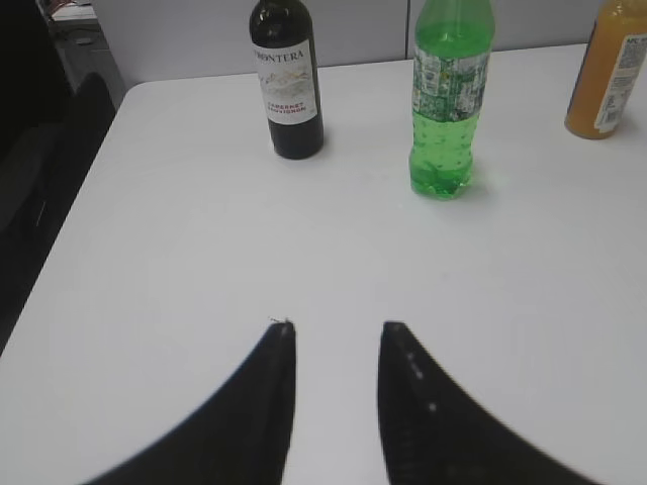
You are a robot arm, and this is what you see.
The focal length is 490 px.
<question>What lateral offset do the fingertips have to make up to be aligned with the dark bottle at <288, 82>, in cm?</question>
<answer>I'd say 4.2cm left.</answer>
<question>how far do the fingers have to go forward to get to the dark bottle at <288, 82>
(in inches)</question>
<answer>Looks like 15.6in.</answer>
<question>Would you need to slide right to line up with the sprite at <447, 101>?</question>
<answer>yep</answer>
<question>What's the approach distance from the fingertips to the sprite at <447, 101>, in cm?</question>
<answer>About 31.5cm.</answer>
